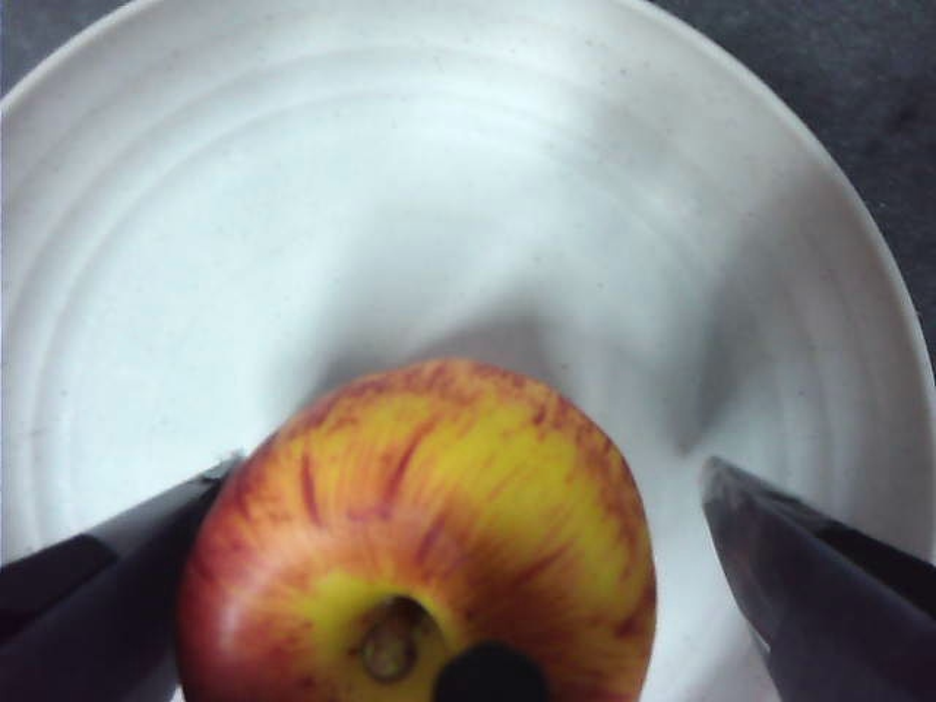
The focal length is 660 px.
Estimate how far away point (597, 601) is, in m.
0.08
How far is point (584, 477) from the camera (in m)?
0.08
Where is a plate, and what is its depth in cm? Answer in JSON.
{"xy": [271, 201], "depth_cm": 13.7}
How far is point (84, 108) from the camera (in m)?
0.12
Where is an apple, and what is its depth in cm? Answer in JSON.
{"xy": [443, 508], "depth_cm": 7.4}
